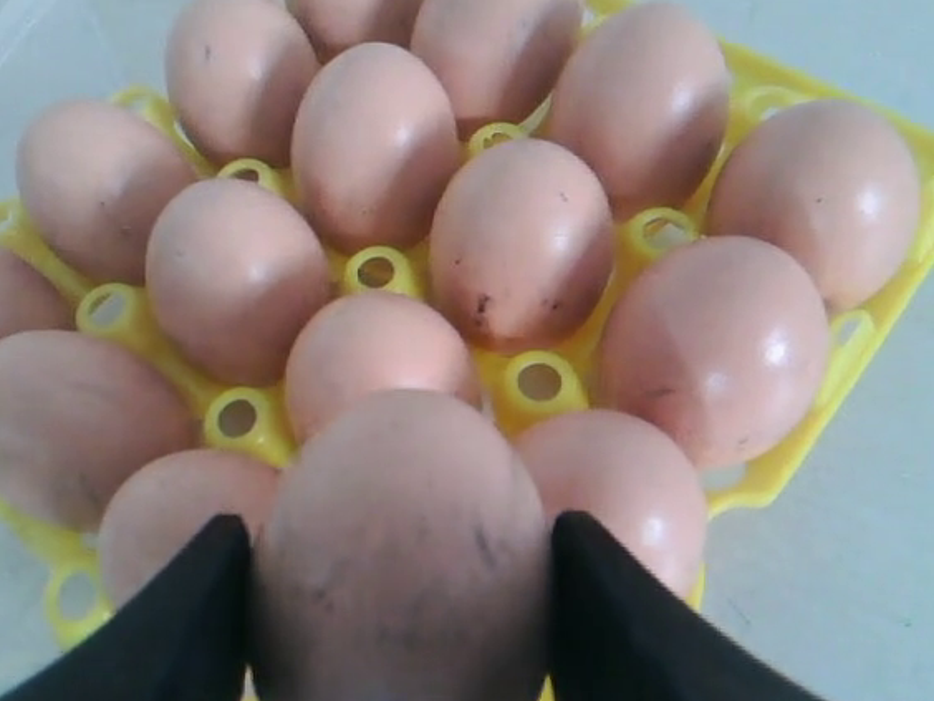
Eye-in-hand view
With 9.5 centimetres more along my pointing direction, would I still be short of the yellow tray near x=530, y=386? Answer: no
